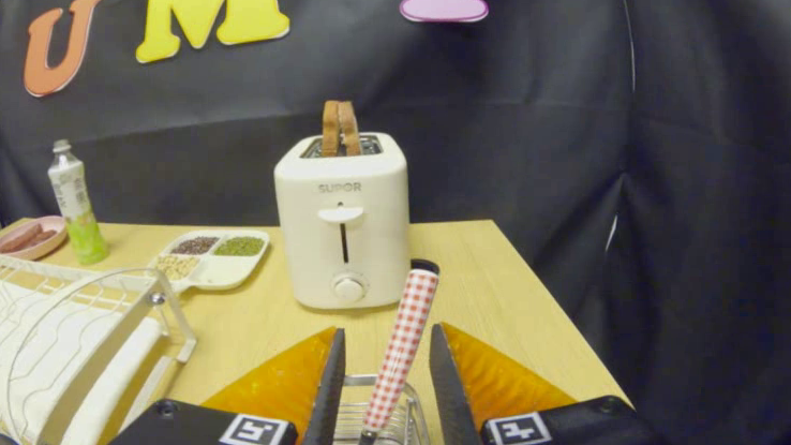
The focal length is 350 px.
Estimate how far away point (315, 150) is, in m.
0.387
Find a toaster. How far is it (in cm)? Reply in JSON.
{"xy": [343, 191], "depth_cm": 28.5}
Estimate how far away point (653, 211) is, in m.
0.572
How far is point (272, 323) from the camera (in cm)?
32.2
